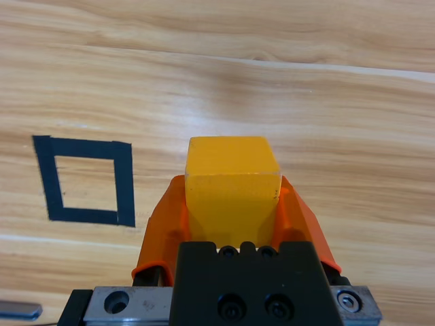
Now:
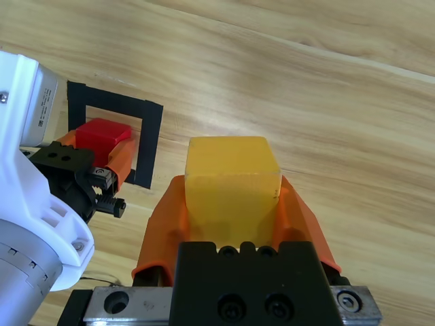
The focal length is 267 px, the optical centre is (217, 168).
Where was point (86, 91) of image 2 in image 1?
[52, 142]
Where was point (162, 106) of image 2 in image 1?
[130, 145]
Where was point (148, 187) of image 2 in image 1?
[133, 225]
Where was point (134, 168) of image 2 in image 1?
[115, 209]
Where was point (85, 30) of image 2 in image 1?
[40, 83]
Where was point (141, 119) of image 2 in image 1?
[112, 160]
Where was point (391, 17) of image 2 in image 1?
[338, 20]
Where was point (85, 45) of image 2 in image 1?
[42, 98]
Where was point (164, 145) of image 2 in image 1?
[140, 181]
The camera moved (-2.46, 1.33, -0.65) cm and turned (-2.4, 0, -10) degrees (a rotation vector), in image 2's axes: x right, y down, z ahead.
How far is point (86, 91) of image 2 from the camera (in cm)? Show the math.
In image 1: (52, 142)
Lens distortion: small
With the camera's turn undone = (52, 142) rotated by (2.4, 0, 10) degrees = (59, 102)
Shift in x = 59 - 86 = -27 px
Pixels from centre = 59 - 217 = -158 px
Depth = (focal length * move right - pixels from centre * move ahead) / shift = (267 * (-2.46) - (-158) * (-0.65)) / (-27) = (-656.82 - 102.7) / (-27) = -759.52 / (-27) = 28.1 cm
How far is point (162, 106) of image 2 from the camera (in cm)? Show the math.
In image 1: (130, 145)
Lens distortion: small
With the camera's turn undone = (130, 145) rotated by (2.4, 0, 10) degrees = (136, 119)
Shift in x = 136 - 162 = -26 px
Pixels from centre = 136 - 217 = -81 px
Depth = (focal length * move right - pixels from centre * move ahead) / shift = (267 * (-2.46) - (-81) * (-0.65)) / (-26) = (-656.82 - 52.65) / (-26) = -709.47 / (-26) = 27.3 cm
